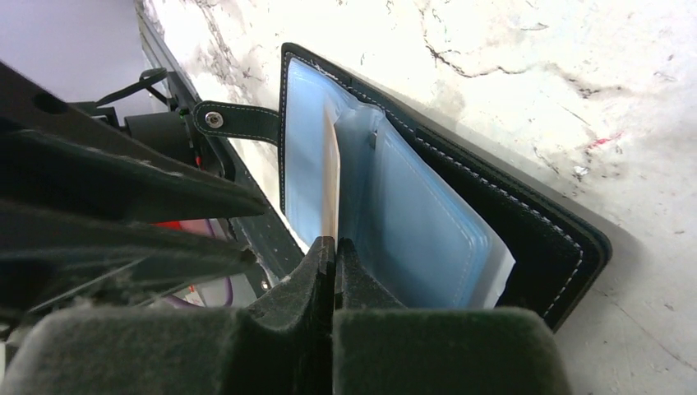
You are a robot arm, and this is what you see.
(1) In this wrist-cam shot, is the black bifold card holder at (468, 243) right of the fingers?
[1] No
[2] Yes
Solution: 2
